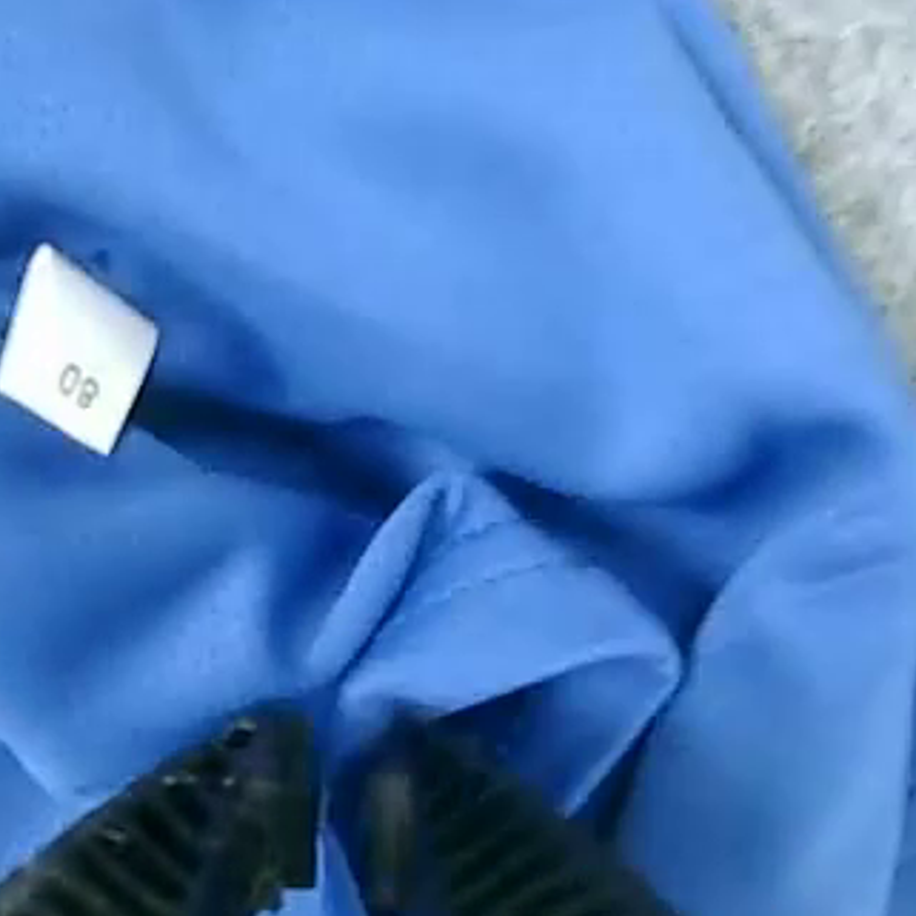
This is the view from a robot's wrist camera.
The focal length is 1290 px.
Input: Can you tell how far the blue shirt at (435,281) is from the camera?
A: 8 in
B: 5 in
Output: B: 5 in
Input: Please check if the small white label at (72,349)'s width goes beyond 1 in.
A: No
B: Yes
Output: A: No
